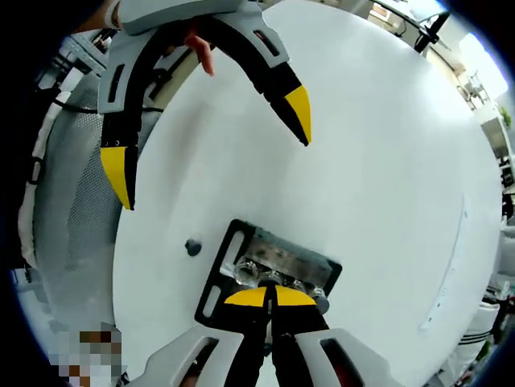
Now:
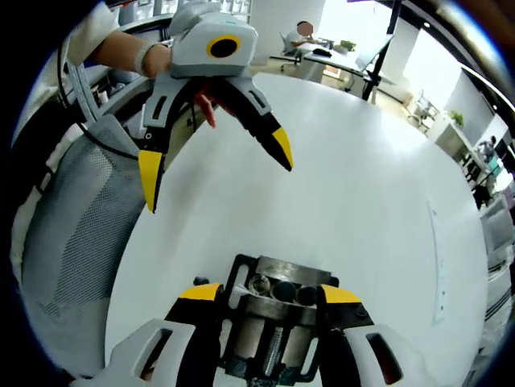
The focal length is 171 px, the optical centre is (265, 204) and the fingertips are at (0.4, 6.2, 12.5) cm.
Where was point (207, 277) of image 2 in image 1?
[201, 241]
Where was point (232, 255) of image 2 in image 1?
[228, 219]
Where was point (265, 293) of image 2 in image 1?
[252, 282]
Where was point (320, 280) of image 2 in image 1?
[316, 275]
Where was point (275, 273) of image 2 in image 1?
[266, 260]
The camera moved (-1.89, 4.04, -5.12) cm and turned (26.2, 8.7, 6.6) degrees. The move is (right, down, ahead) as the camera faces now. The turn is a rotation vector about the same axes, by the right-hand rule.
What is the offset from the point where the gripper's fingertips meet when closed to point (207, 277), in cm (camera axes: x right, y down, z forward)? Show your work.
Match in image 1: (201, 241)
Lens distortion: large, but it mostly cancels out here
Without the rotation = (201, 241) rotated by (-26.2, -8.7, -6.6) degrees = (158, 361)
Disparity in y = 361 - 277 = 84 px
Pixels from centre = 361 - 204 = 157 px
Depth = (focal length * move down - pixels from centre * move ahead) / disparity = (171 * 4.04 - 157 * (-5.12)) / 84 = (690.84 - (-803.84)) / 84 = 1494.68 / 84 = 17.8 cm
Right of the camera ~ -6.7 cm
Down from the camera ~ 8.6 cm
From the fingertips = (right, down, depth) - fingertips = (-6.7, 8.6, 17.8) - (0.4, 6.2, 12.5) = (-7.1, 2.4, 5.3) cm
If I closed now, would that point be between the fingertips? no
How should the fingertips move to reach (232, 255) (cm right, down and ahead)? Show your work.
Match in image 1: (228, 219)
Lens distortion: small
Without the rotation = (228, 219) rotated by (-26.2, -8.7, -6.6) degrees = (198, 318)
Disparity in y = 318 - 255 = 63 px
Pixels from centre = 318 - 204 = 114 px
Depth = (focal length * move down - pixels from centre * move ahead) / disparity = (171 * 4.04 - 114 * (-5.12)) / 63 = (690.84 - (-583.68)) / 63 = 1274.52 / 63 = 20.2 cm
Right of the camera ~ -4.0 cm
Down from the camera ~ 6.3 cm
From the fingertips = (right, down, depth) - fingertips = (-4.0, 6.3, 20.2) - (0.4, 6.2, 12.5) = (-4.4, 0.1, 7.7) cm
If I closed now, would that point be between the fingertips? no
